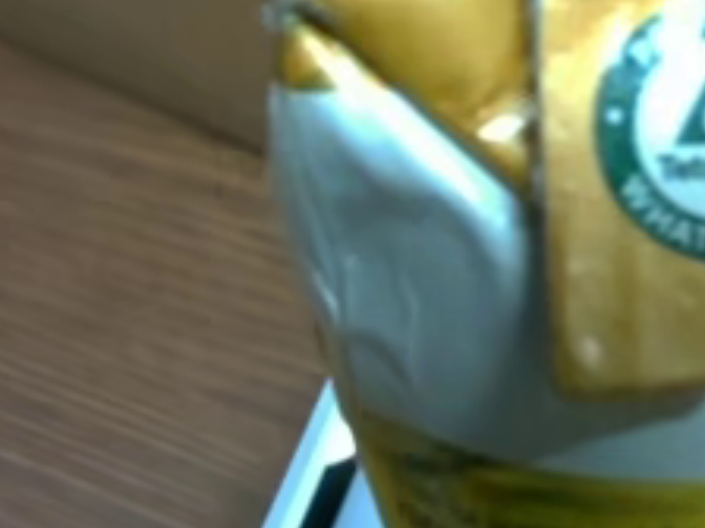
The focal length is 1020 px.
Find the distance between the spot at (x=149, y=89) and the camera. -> 38.6 cm
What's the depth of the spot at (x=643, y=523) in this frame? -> 5.3 cm
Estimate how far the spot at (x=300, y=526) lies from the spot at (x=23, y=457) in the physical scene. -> 11.2 cm
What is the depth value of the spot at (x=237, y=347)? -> 33.4 cm
